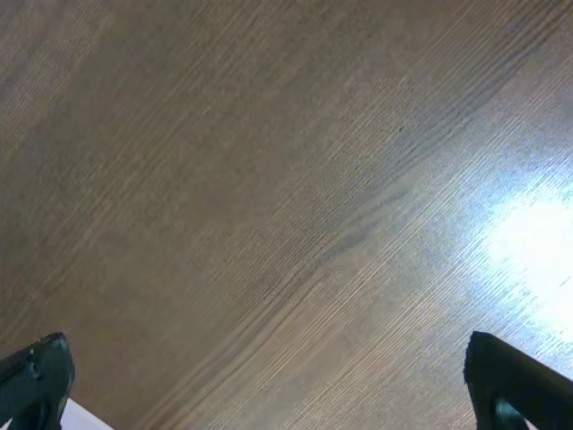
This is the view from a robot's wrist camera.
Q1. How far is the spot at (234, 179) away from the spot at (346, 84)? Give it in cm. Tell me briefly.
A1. Straight line: 12.1 cm.

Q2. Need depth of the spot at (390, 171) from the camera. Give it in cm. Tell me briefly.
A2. It's about 32.7 cm away.

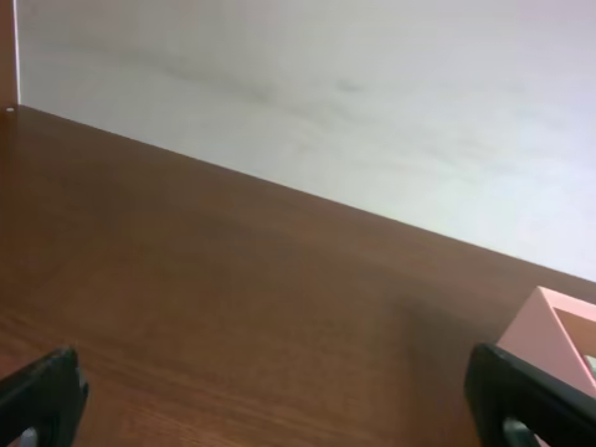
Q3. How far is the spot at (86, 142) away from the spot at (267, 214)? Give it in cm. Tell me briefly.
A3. Straight line: 30.1 cm.

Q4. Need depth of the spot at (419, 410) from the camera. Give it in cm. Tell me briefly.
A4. It's about 32.2 cm away.

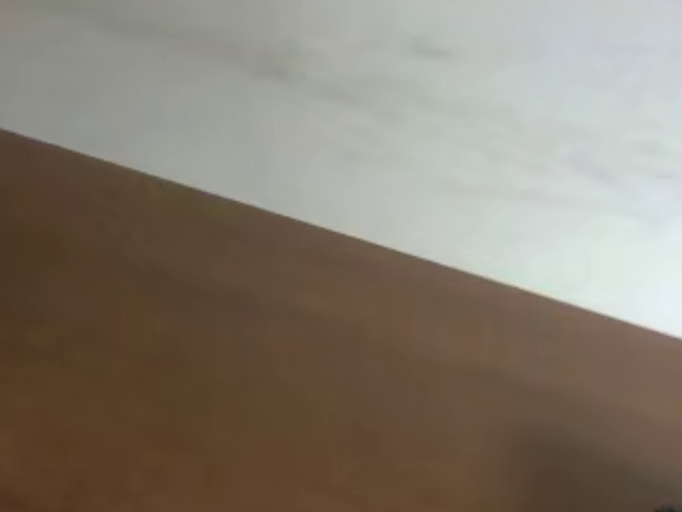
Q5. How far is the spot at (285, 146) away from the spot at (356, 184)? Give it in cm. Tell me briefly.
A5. Straight line: 6.8 cm.

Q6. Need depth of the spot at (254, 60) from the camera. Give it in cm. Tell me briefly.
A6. It's about 59.8 cm away.

